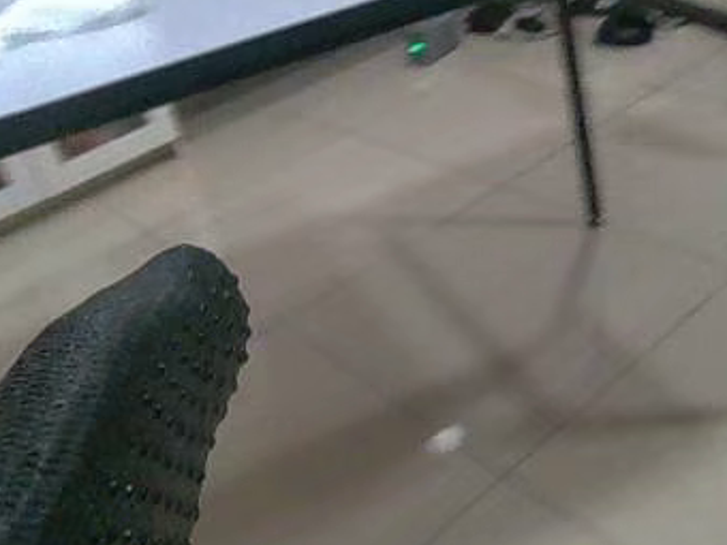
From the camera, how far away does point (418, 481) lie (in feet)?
3.373

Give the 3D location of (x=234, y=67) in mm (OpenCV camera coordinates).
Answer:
(-76, -121, 513)

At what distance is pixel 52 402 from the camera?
68 mm

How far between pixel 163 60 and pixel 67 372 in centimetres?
46.2

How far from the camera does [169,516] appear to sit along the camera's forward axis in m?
0.083

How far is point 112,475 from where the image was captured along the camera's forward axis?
7.1 centimetres

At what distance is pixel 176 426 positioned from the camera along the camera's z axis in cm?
8.6

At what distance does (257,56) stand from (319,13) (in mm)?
45

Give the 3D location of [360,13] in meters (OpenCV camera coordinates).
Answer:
(-0.002, -0.157, 0.524)

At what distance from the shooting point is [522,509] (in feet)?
3.134

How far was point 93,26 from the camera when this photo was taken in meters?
0.596

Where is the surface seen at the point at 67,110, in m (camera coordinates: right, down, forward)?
(-0.163, -0.090, 0.494)

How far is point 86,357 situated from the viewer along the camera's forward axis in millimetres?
73

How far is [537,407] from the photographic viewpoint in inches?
42.26
